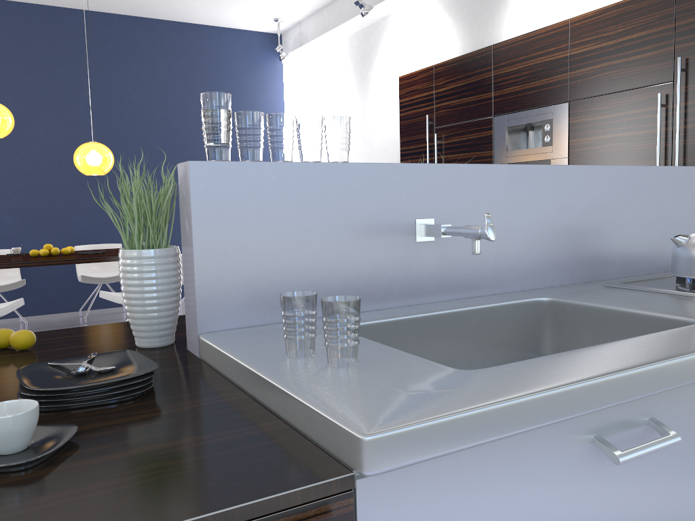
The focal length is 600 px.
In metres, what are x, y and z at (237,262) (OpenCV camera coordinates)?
(-0.26, 0.00, 1.41)

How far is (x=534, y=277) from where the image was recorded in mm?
1899

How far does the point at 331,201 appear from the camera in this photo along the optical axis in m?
1.52

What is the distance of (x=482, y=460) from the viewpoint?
88 cm

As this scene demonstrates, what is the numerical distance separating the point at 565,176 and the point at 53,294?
21.5 feet

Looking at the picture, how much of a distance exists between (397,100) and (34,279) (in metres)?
4.57

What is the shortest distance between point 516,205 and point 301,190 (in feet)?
2.38

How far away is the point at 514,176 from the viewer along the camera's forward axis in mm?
1826

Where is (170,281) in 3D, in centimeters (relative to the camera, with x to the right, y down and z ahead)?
(-43, 5, 147)

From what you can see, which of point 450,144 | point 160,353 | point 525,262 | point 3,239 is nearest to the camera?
point 160,353

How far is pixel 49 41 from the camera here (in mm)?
6799

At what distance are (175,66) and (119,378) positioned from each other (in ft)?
23.5

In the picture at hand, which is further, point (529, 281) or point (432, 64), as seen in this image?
point (432, 64)

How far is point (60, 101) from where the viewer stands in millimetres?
6892

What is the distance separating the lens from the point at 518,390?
90 cm

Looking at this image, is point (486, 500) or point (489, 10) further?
point (489, 10)

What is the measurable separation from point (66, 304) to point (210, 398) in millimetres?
6732

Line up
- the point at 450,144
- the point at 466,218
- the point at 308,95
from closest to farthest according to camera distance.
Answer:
1. the point at 466,218
2. the point at 450,144
3. the point at 308,95

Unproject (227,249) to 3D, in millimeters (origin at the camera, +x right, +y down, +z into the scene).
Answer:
(-279, -26, 1394)

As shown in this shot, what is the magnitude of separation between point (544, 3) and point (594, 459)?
14.7 ft

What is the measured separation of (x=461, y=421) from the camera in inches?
32.4

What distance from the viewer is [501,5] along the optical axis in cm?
506

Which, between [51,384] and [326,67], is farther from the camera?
[326,67]
